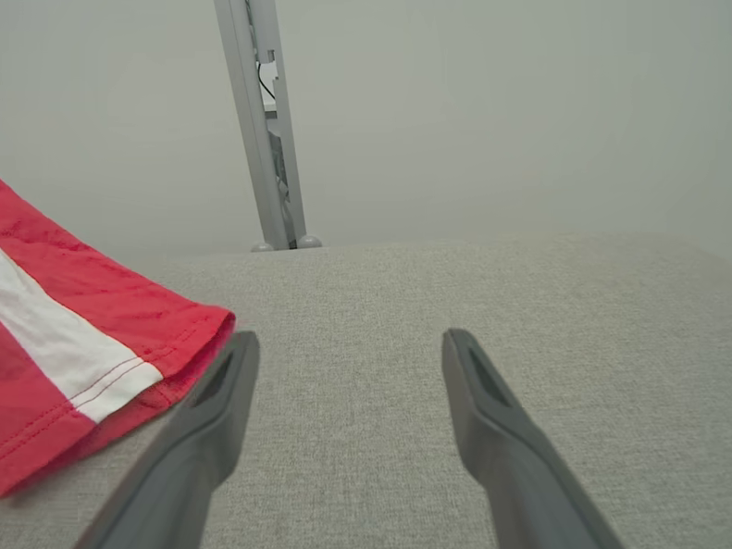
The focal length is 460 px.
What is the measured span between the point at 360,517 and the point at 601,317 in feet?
0.67

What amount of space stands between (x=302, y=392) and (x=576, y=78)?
614mm

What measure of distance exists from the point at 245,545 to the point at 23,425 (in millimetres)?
109

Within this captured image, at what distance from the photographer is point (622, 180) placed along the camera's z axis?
0.72 m

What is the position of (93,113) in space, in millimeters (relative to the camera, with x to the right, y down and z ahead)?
(-380, -224, 620)

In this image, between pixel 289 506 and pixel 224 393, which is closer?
pixel 224 393

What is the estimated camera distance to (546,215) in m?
0.74

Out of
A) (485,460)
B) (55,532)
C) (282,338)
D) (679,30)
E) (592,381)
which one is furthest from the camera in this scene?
(679,30)

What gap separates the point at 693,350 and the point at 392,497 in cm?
20.1

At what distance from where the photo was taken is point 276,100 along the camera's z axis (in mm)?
644

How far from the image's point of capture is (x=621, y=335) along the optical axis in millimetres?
277

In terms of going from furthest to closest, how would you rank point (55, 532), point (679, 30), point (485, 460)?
point (679, 30) → point (55, 532) → point (485, 460)

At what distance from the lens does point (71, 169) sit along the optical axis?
0.65 metres

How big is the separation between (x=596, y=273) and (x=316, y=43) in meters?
0.47

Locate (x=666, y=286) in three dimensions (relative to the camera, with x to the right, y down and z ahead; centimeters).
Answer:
(21.3, 0.9, 33.0)

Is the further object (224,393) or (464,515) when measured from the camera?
(464,515)

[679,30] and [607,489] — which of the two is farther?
[679,30]

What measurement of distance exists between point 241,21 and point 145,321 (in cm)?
49.3

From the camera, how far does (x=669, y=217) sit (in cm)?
75.0

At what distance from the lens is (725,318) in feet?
0.97

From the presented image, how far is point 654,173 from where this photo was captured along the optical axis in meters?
0.71

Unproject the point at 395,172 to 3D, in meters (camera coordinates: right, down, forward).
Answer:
(0.042, -0.153, 0.698)

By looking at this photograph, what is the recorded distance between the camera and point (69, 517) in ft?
0.56
